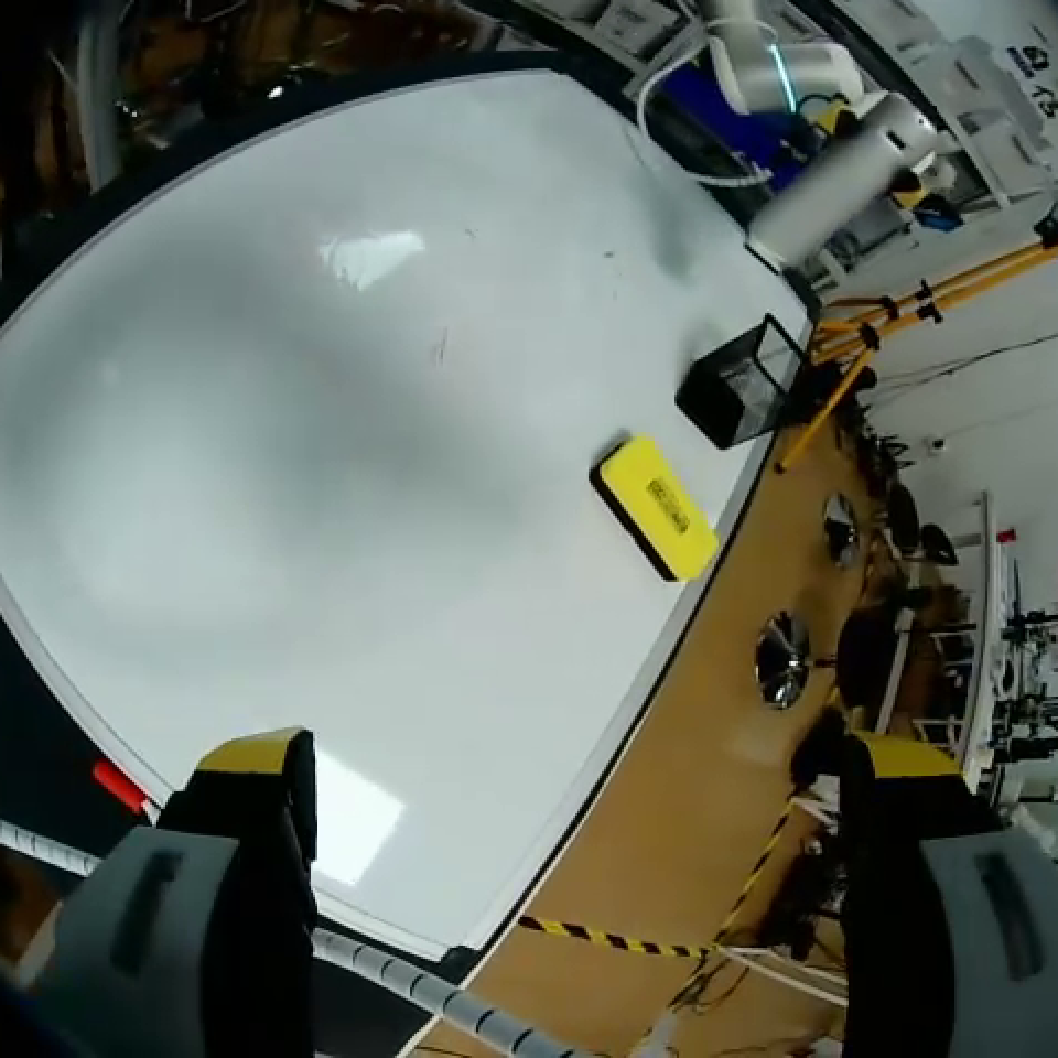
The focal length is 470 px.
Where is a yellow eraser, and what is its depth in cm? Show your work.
Pixel: (633, 479)
Edge pixels: (614, 449), (699, 572)
Apparent size = sqrt((699 - 614)^2 + (572 - 449)^2) = 150 px
Physical size: about 11.2 cm
Depth = focal length * physical size / apparent size = 470 * 11.2 / 150 = 35.1 cm
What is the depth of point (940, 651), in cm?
267.1
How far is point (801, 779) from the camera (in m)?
1.54
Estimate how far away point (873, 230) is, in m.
1.46
